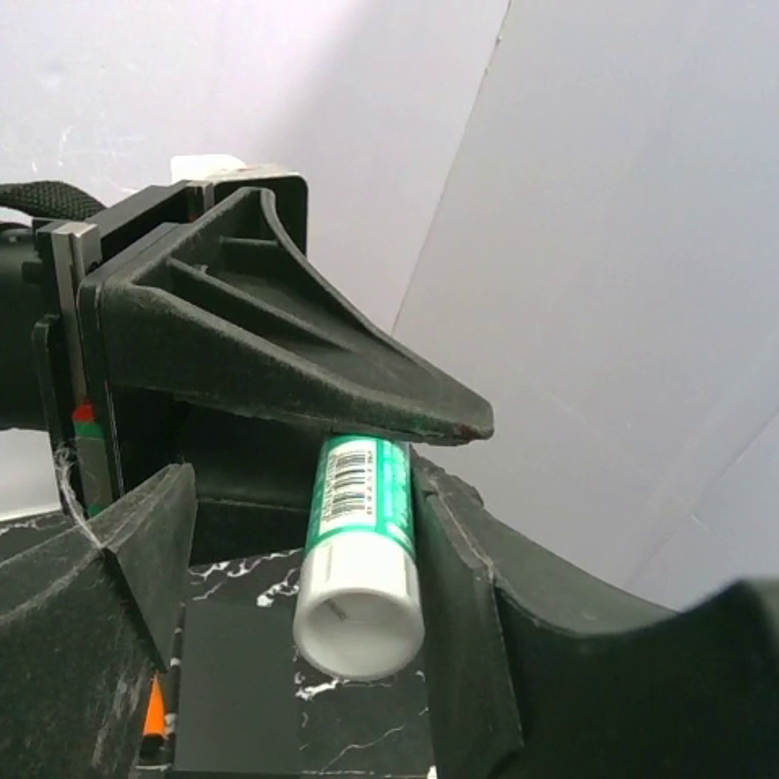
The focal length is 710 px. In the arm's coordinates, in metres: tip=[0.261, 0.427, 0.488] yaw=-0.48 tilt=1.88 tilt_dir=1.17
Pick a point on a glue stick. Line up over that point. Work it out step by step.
Glue stick: pixel (359, 554)
Spot straight below the gripper: (296, 479)
Offset right in the picture ≈ 0.008 m
Offset up in the picture ≈ -0.037 m
Picture right, in the arm's axes = (cos(yaw), sin(yaw)) = (cos(-0.48), sin(-0.48)) = (0.887, -0.462)
Picture up, in the arm's axes = (-sin(yaw), cos(yaw)) = (0.462, 0.887)
Move = offset right * picture right + offset up * picture up = 0.008 * (0.887, -0.462) + (-0.037) * (0.462, 0.887) = (-0.010, -0.037) m
New position = tip + move = (0.261, 0.427) + (-0.010, -0.037) = (0.251, 0.390) m
Length of the move = sqrt((-0.010)^2 + (-0.037)^2) = 0.038 m
Lined up before the move (within 0.02 m)? 0.038 >= 0.02, so no
